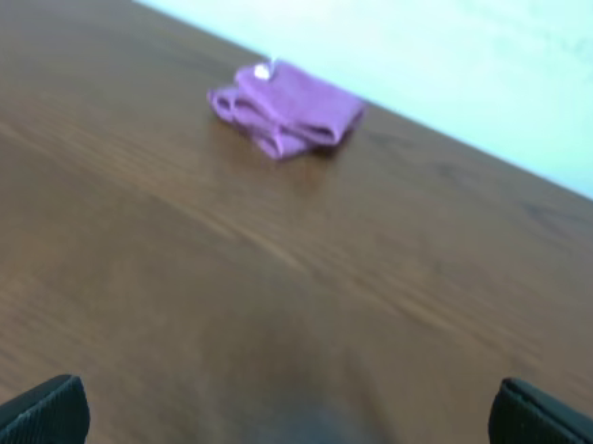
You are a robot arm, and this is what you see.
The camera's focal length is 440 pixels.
**Question:** I need to know whether the cloth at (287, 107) is less than 70 cm from the hand's fingertips. Return a boolean.
**Answer:** True

